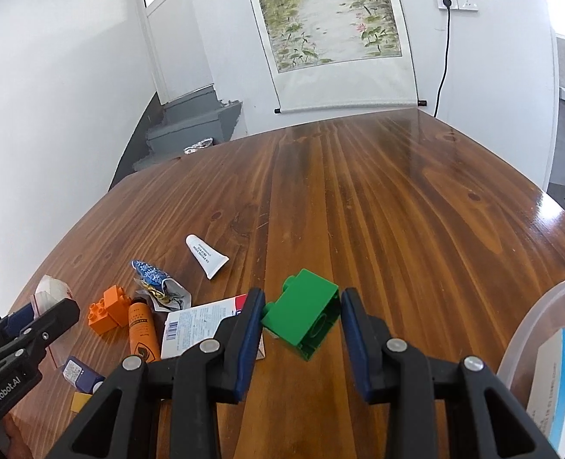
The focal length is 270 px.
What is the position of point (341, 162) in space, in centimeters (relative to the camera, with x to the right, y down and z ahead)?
(9.5, -10.8, 41.6)

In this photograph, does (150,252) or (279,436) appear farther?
(150,252)

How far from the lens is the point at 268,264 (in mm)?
261

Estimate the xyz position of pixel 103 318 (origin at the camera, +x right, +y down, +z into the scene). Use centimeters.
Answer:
(-19.2, 9.4, 22.5)

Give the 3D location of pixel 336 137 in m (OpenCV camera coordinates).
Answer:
(0.114, -0.196, 0.534)

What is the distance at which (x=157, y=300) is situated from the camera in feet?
0.729

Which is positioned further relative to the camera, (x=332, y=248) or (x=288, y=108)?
(x=288, y=108)

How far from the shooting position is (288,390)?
0.152 meters

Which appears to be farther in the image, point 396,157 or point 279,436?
point 396,157

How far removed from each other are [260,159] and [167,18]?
74.56 inches

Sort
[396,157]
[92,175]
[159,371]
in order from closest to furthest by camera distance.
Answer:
[159,371]
[396,157]
[92,175]

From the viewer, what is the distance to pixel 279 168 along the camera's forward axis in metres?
0.458

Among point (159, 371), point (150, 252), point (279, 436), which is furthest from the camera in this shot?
point (150, 252)

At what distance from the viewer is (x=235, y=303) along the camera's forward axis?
19.4 cm

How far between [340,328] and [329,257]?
0.079m

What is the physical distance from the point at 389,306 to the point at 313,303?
107 millimetres

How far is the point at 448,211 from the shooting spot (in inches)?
9.88

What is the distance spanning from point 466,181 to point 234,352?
1.140ft

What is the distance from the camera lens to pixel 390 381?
0.061 m

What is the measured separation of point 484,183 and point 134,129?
7.251 feet

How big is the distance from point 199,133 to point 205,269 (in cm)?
149.5

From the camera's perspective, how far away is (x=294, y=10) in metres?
0.957

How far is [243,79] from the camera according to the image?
1.363 m
